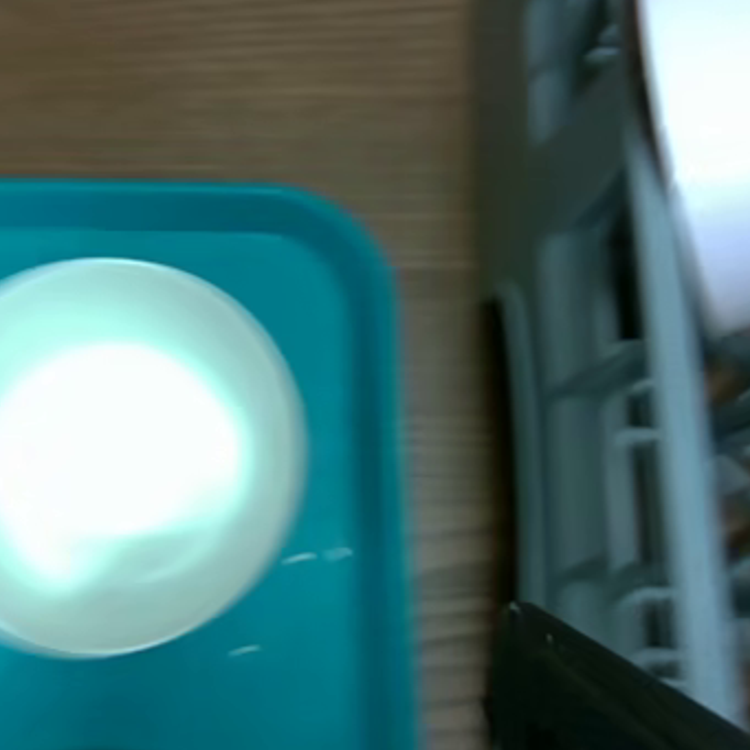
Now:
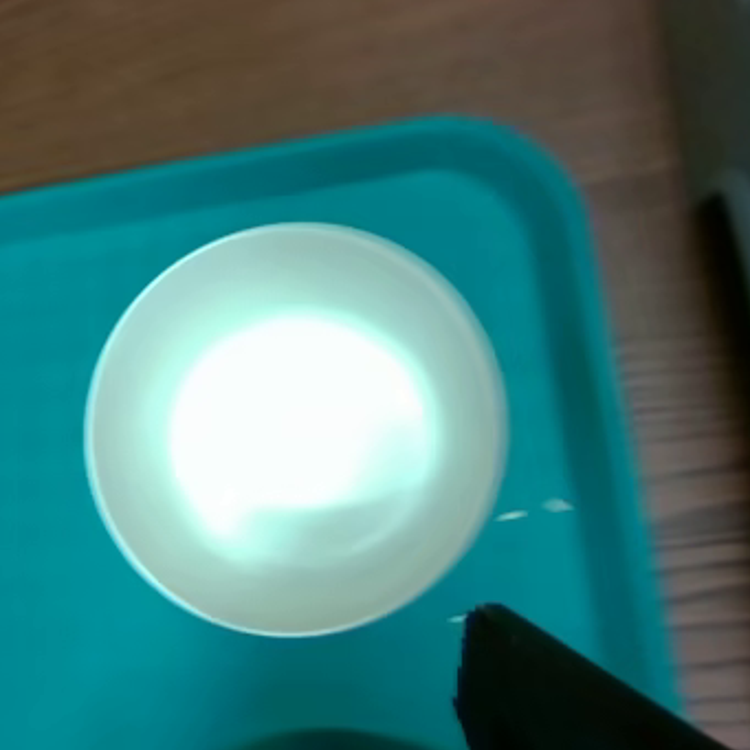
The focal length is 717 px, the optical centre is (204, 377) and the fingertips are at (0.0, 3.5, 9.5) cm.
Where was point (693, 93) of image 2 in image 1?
[490, 210]
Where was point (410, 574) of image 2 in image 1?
[202, 602]
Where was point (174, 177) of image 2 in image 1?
[25, 194]
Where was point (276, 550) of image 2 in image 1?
[81, 572]
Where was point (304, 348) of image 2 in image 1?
[132, 379]
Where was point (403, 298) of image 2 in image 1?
[229, 344]
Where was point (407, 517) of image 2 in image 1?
[209, 548]
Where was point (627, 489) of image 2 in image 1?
[397, 544]
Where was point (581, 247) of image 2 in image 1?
[386, 324]
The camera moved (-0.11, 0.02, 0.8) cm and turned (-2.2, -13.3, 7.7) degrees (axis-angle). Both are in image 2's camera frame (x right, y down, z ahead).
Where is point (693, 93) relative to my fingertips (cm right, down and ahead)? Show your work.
Same point in image 1: (490, 210)
Lens distortion: small, but the shift is too small to rely on once the turn is undone
Depth by eye ≈ 22.9 cm
Right of the camera ≈ 15.9 cm
Down from the camera ≈ -9.2 cm
From the fingertips = (right, down, depth) - fingertips = (15.9, -9.2, 22.9) - (0.0, 3.5, 9.5) = (15.9, -12.7, 13.4) cm
Between the fingers? no
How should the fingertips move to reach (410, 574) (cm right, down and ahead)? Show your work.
Same point in image 1: (202, 602)
Lens distortion: small, but the shift is too small to rely on once the turn is undone
Depth by eye ≈ 19.4 cm
Right of the camera = (x - centre x) · depth / focal length = (410 - 204) · 19.4 / 717 = 5.6 cm
Down from the camera = (y - centre y) · depth / focal length = (574 - 377) · 19.4 / 717 = 5.3 cm
From the fingertips = (right, down, depth) - fingertips = (5.6, 5.3, 19.4) - (0.0, 3.5, 9.5) = (5.6, 1.8, 9.9) cm
Between the fingers? no
